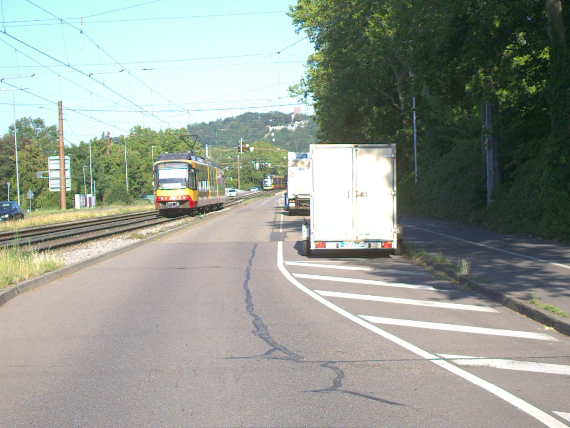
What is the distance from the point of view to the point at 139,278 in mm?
21267

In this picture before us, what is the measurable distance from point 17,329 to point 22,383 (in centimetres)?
404

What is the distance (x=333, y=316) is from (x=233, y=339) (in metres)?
2.53

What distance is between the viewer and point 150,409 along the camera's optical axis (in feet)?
28.1

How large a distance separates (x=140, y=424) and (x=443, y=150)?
4900 cm

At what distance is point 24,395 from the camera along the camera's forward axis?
30.1 ft

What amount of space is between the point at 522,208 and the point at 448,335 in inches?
893

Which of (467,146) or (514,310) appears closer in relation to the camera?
(514,310)

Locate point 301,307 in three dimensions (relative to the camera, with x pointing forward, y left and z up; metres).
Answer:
(16.03, -0.21, -1.22)

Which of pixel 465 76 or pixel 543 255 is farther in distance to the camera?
pixel 465 76

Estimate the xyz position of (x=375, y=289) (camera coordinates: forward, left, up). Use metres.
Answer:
(19.01, -1.40, -1.17)

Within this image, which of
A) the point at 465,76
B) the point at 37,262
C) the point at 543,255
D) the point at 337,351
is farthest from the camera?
the point at 465,76

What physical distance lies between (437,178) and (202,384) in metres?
44.8

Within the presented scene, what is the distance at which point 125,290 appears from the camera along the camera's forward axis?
1888 cm

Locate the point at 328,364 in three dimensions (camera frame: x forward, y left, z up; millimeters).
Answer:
(10762, -382, -1316)

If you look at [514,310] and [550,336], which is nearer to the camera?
[550,336]

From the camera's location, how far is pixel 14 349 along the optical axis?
11954 mm

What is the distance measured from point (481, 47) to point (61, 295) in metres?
20.2

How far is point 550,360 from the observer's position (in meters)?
10.9

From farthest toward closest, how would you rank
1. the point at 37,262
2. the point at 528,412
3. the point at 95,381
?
1. the point at 37,262
2. the point at 95,381
3. the point at 528,412

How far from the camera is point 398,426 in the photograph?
7889 mm

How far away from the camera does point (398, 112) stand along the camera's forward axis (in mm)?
66402

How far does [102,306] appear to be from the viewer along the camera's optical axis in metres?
16.4
